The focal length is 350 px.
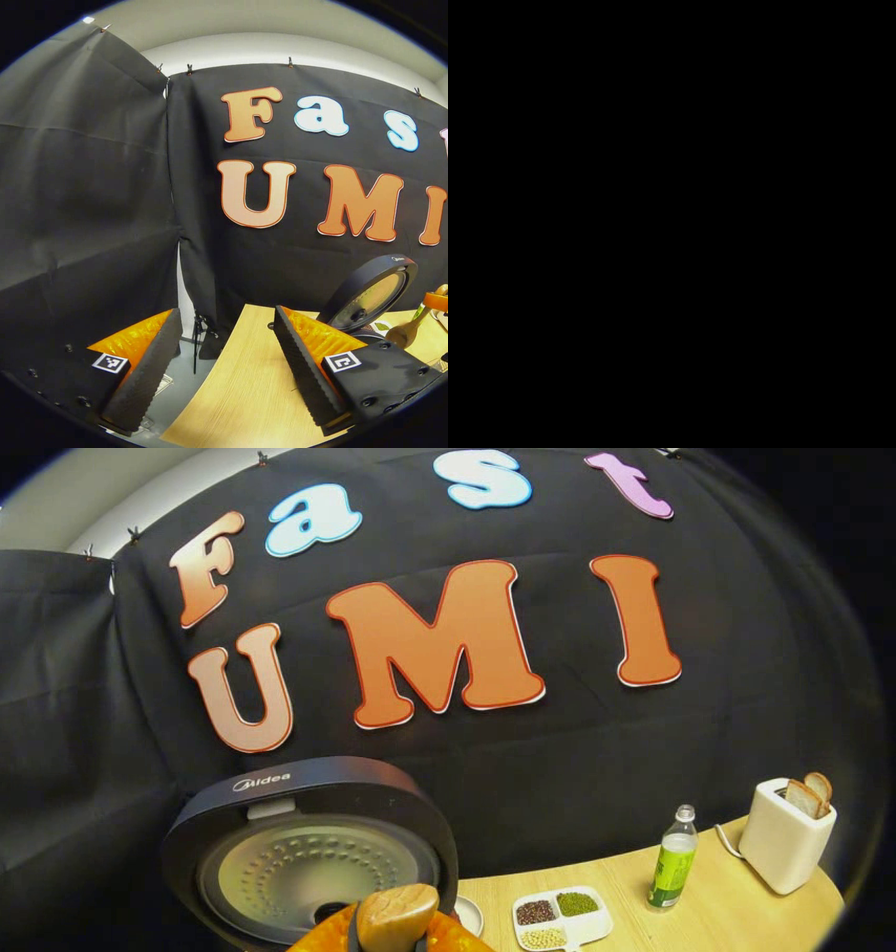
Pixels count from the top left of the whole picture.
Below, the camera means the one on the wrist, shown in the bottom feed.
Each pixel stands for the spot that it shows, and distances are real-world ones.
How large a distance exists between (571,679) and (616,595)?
234mm

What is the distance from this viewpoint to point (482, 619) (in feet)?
2.008

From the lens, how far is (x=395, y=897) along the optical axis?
10.0 cm

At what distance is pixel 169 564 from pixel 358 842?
3.370 feet

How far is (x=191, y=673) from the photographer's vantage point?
68.5 centimetres

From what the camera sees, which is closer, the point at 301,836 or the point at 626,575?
the point at 301,836

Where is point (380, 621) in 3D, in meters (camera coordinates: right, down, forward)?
(-0.124, -0.176, 0.624)

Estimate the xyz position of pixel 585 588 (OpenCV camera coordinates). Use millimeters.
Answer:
(282, -262, 597)

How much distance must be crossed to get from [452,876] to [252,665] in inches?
26.45

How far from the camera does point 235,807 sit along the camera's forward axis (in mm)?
143

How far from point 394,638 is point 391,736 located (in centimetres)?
22.0

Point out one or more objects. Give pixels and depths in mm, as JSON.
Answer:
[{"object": "rice cooker", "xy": [312, 859], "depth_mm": 199}, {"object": "wooden spoon", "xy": [395, 926], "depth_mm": 86}]

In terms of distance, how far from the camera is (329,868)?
0.208 m

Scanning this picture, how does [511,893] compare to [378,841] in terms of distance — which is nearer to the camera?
[378,841]

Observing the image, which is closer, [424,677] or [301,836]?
[301,836]

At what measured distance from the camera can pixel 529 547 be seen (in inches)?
23.45

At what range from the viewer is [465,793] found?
0.649 meters

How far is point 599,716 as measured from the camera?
615 millimetres
